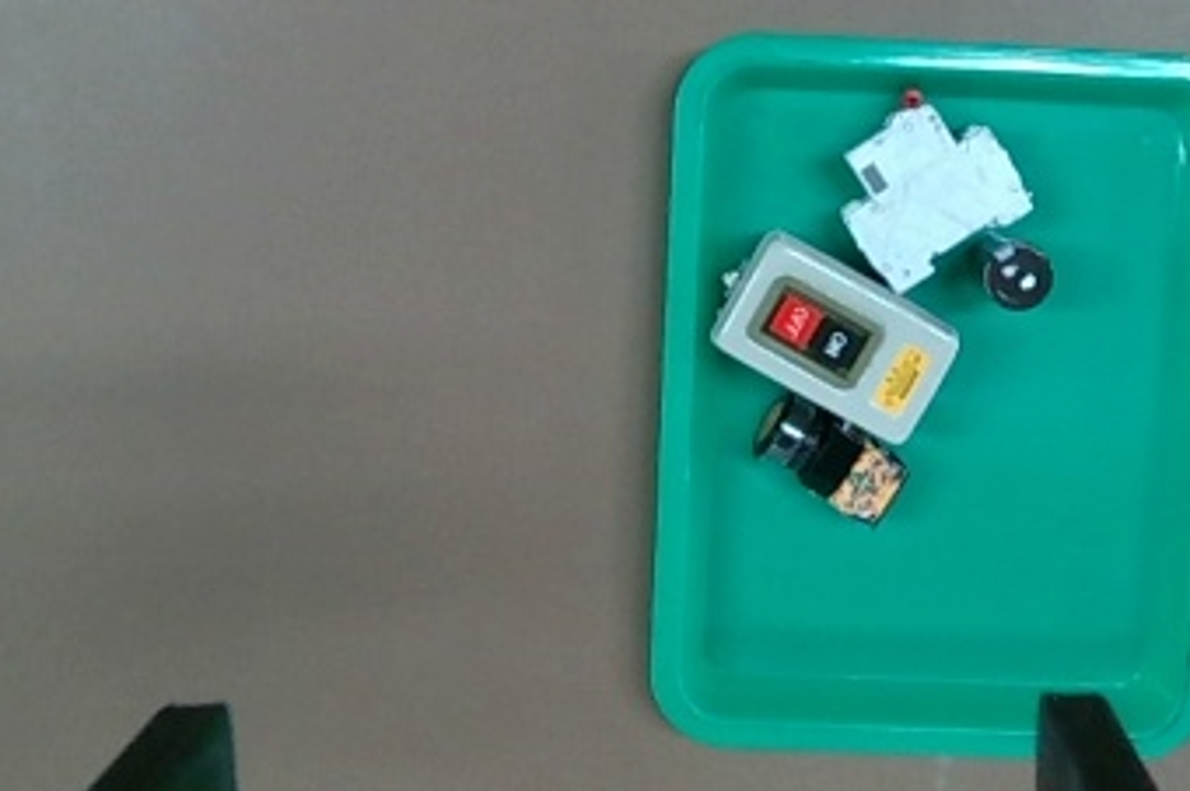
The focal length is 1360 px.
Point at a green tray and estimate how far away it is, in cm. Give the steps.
Location: (1048, 554)
Opposite edges: (930, 752), (967, 46)
Size in pixels = √((967 − 930)² + (752 − 46)²) = 707 px
Actual size ≈ 32.9 cm
Depth = focal length × actual size ÷ size in pixels = 1360 × 32.9 ÷ 707 = 63.3 cm
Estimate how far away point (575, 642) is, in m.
0.654
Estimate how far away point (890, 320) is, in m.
0.594
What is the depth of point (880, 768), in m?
0.661
